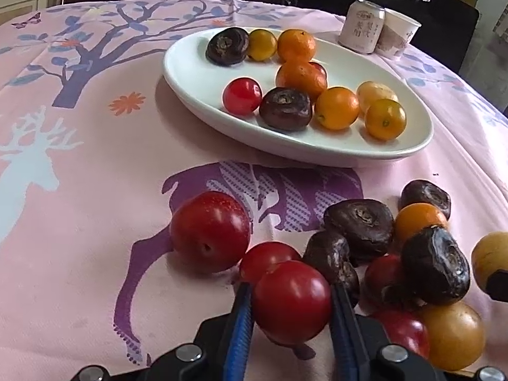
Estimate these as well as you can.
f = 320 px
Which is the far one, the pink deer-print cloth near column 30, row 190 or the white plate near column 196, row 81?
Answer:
The white plate
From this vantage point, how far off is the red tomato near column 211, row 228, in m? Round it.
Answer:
0.14 m
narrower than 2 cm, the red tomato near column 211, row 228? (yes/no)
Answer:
No
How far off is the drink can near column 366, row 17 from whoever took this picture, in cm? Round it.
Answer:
45 cm
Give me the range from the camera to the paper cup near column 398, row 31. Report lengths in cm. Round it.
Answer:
48 cm
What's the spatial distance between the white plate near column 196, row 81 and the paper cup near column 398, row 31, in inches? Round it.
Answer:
16 in
